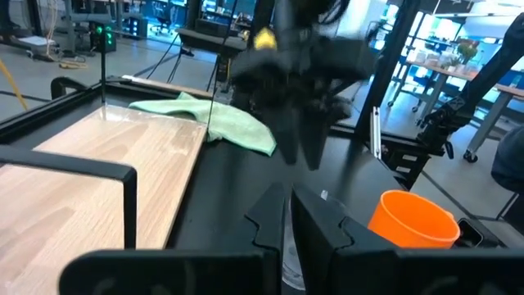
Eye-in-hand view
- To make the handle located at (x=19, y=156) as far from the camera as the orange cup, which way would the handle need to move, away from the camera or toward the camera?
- Away from the camera
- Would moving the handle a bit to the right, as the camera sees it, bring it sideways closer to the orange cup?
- Yes
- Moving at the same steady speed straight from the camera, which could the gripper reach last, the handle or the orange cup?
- The orange cup
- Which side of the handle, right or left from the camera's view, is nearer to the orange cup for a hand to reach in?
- Right
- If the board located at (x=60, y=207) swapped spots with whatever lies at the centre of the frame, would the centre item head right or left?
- Left
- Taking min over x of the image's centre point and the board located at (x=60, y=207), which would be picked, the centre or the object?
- The object
